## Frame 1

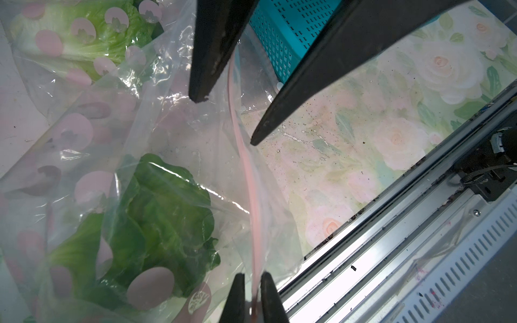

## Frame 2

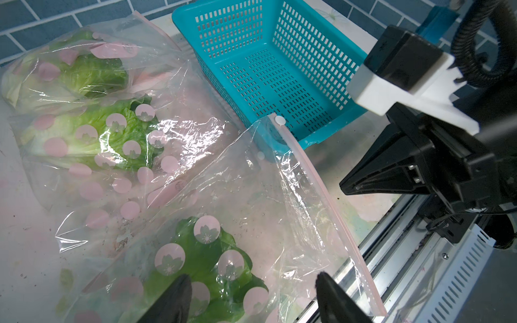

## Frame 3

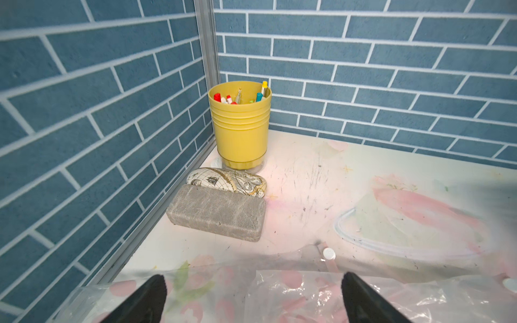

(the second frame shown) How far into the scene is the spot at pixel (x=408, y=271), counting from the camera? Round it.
30 cm.
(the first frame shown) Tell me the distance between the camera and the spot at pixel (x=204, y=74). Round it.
7 cm.
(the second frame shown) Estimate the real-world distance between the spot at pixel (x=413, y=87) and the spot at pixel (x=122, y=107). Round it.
33 cm.
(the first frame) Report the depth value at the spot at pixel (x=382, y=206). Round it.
28 cm.
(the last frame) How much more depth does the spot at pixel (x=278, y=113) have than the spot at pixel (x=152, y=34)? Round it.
17 cm.
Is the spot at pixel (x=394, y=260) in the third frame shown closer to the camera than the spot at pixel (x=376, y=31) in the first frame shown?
Nope.
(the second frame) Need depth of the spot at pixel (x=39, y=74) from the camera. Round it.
26 cm.
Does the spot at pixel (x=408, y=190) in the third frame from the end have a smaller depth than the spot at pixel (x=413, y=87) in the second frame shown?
Nope.
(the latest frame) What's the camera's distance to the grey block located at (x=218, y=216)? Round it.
29 cm.
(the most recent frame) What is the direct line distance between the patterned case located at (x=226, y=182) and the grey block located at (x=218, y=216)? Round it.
7 cm.
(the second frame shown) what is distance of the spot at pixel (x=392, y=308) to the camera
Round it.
28 cm.
